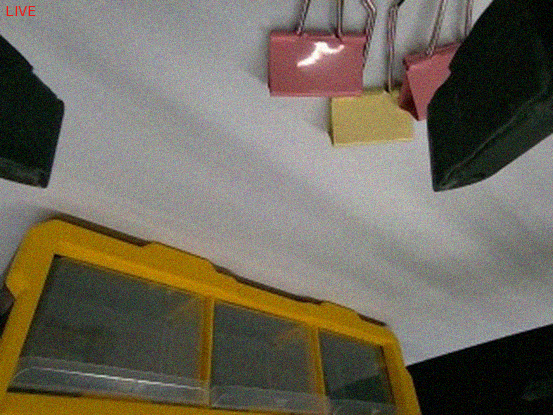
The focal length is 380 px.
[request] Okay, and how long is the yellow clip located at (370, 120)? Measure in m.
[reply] 0.041
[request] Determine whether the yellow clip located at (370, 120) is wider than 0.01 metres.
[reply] yes
